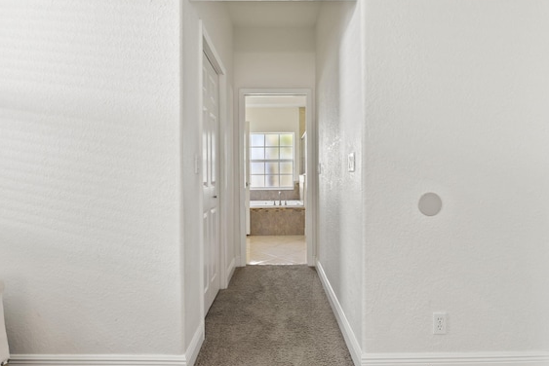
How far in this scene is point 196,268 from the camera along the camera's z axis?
227 centimetres

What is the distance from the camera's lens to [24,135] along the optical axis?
1941 millimetres

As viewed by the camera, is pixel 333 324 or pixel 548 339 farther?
pixel 333 324

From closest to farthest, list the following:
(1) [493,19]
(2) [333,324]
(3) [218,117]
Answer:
(1) [493,19] → (2) [333,324] → (3) [218,117]

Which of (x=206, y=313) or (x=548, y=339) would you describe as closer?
(x=548, y=339)

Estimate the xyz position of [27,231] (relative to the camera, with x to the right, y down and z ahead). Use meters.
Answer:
(-1.29, 0.25, 1.95)

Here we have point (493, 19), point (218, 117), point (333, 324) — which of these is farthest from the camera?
point (218, 117)

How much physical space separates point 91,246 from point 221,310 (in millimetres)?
1331

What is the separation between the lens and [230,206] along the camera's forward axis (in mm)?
4090

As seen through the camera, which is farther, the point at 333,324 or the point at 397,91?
the point at 333,324

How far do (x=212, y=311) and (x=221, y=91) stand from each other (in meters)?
2.01

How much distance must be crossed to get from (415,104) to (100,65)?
1634 millimetres

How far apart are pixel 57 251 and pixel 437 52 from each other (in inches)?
87.4

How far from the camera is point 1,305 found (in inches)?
69.9

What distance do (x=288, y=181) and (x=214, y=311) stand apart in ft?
16.6

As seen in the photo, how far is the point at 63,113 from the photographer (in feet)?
6.35

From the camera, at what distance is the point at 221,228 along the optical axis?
3.60 meters

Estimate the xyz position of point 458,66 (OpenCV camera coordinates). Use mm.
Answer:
(946, -598, 1903)

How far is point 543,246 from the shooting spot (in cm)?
192

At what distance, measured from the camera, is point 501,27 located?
6.22ft

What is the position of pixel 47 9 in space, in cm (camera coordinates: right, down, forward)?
(-117, -90, 192)

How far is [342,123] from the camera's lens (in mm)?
2513

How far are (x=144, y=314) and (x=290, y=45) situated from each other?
3.28m
